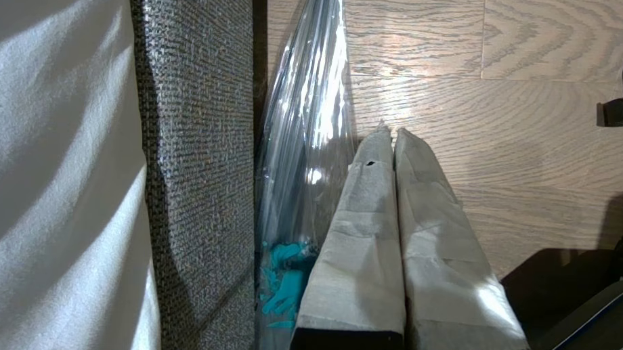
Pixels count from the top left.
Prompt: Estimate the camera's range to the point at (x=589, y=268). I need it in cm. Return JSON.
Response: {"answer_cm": 53.8}

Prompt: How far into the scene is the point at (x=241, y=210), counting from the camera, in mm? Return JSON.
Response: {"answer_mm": 409}

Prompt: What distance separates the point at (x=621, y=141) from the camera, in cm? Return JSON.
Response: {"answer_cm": 51.2}

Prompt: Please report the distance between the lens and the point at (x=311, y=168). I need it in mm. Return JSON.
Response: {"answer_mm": 498}

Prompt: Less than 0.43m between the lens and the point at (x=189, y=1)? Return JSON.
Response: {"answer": true}

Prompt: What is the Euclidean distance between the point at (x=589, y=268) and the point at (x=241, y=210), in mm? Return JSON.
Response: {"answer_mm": 449}

